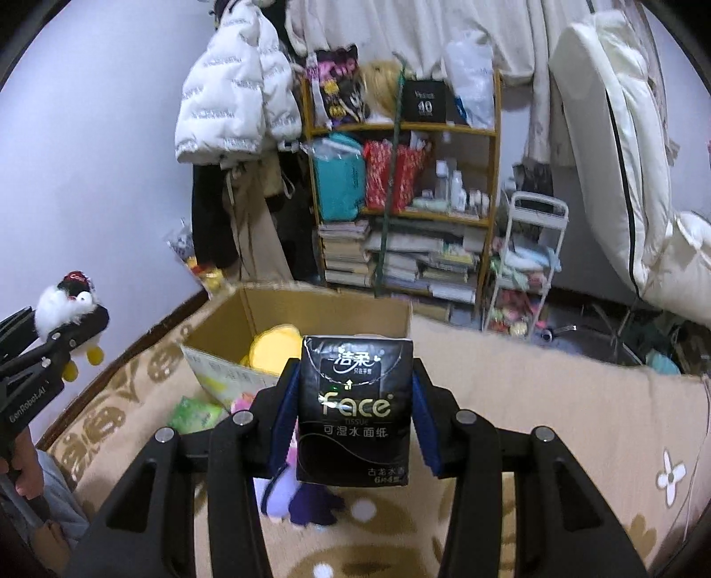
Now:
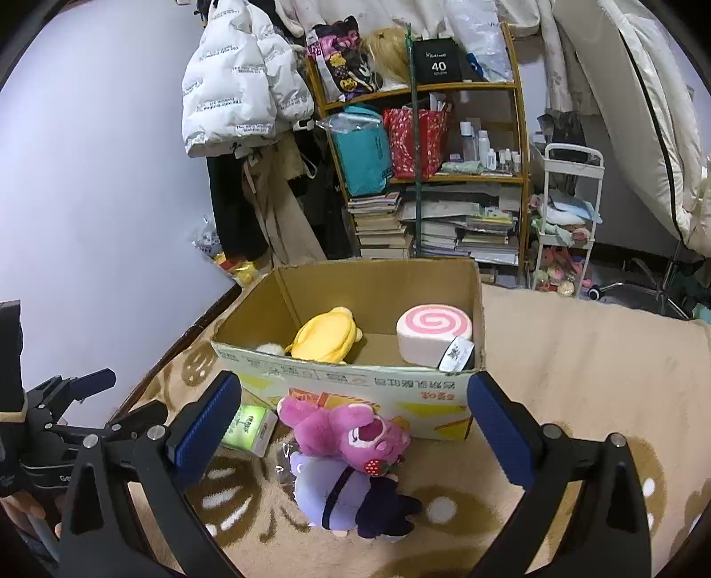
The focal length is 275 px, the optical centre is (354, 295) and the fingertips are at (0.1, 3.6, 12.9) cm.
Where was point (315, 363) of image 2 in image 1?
[265, 374]
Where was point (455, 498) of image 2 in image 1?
[376, 502]
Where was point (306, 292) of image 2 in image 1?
[266, 311]
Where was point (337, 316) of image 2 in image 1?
[290, 336]
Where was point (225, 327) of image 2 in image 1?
[194, 335]
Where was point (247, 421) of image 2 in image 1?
[205, 417]
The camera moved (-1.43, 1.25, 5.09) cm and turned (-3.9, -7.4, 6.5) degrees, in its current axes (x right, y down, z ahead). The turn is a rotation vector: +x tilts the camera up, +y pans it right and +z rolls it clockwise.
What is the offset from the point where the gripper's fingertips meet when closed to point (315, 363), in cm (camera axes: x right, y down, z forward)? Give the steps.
Match in image 1: (265, 374)
Lens distortion: small
Without the rotation = (265, 374) rotated by (3.9, 7.4, -6.5) degrees = (312, 359)
Disparity in y = 359 - 363 = -4 px, too small to triangulate
Estimated depth ≈ 19.3 cm
Right of the camera = (x - centre x) × depth / focal length = (315 - 354) × 19.3 / 275 = -2.7 cm
Down from the camera = (y - centre y) × depth / focal length = (363 - 295) × 19.3 / 275 = 4.8 cm
From the fingertips = (right, down, depth) - fingertips = (-2.7, 4.8, 19.3) - (0.1, 3.6, 12.9) = (-2.8, 1.2, 6.4) cm
Would closing now pinch that exact spot? no
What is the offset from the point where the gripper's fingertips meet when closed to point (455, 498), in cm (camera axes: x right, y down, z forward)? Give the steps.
Match in image 1: (376, 502)
Lens distortion: too large to triangulate
Estimated depth ≈ 18.1 cm
Right of the camera ≈ 9.0 cm
Down from the camera ≈ 17.9 cm
From the fingertips = (right, down, depth) - fingertips = (9.0, 17.9, 18.1) - (0.1, 3.6, 12.9) = (8.9, 14.3, 5.2) cm
Would closing now pinch that exact spot? no
